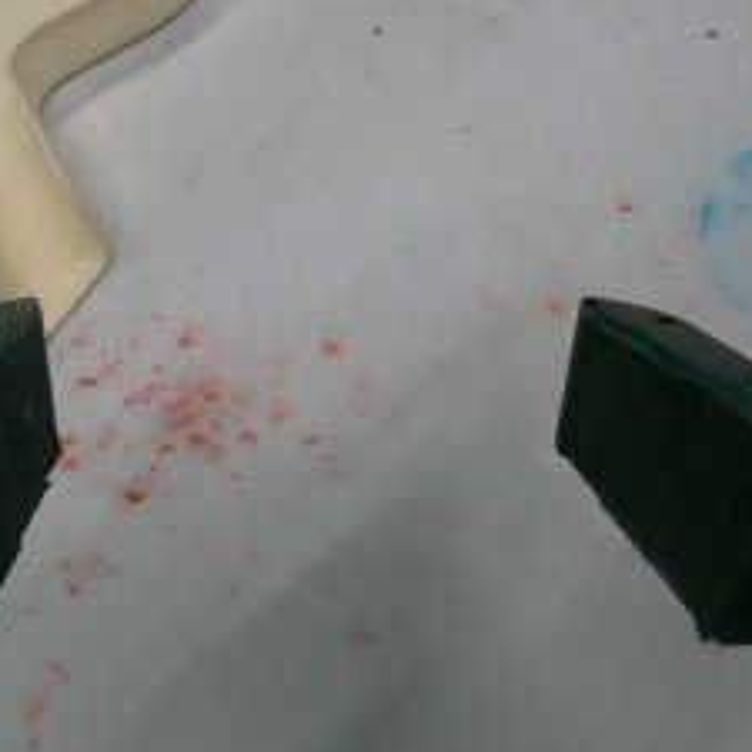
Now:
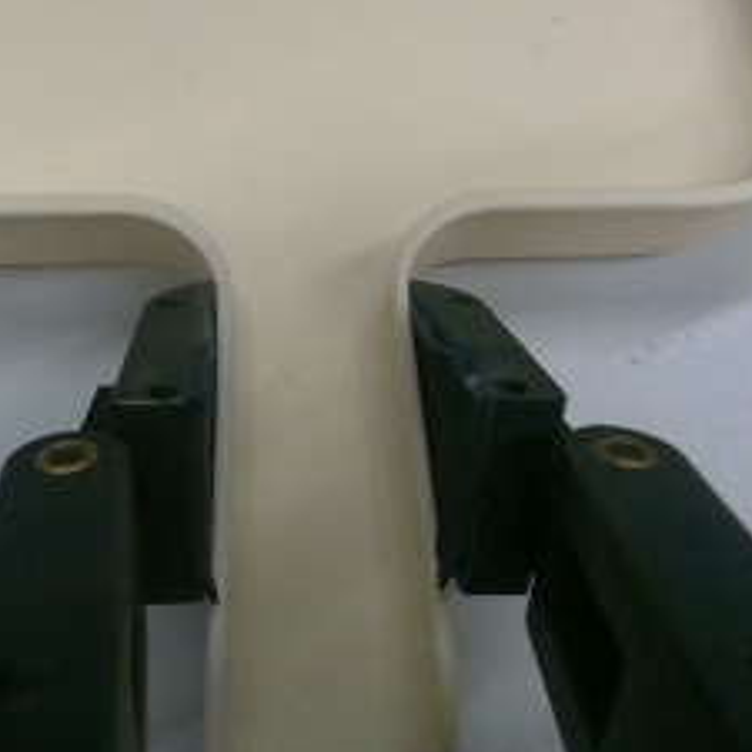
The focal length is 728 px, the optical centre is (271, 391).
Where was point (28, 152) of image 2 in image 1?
out of view
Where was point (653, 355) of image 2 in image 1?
[163, 74]
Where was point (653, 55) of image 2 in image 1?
out of view
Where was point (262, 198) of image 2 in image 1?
out of view
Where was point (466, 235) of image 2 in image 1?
[44, 46]
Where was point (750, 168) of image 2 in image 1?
out of view
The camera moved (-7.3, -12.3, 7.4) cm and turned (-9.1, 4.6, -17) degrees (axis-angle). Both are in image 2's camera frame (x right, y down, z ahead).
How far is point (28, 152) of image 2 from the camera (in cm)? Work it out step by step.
Match in image 1: out of view, so can't triangulate
Estimated depth ≈ 11.8 cm
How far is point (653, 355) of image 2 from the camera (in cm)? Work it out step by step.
Match in image 1: (163, 74)
Lens distortion: small
Without the rotation = (163, 74) rotated by (9.1, -4.6, 17) degrees = (217, -107)
Disparity in y = -107 - 355 = -462 px
Pixels from centre = -107 - 391 = -498 px
Depth = (focal length × move down - pixels from centre × move ahead) / disparity = (728 × (-12.3) - (-498) × 7.4) / (-462) = (-8954.4 - (-3685.2)) / (-462) = -5269.2 / (-462) = 11.4 cm
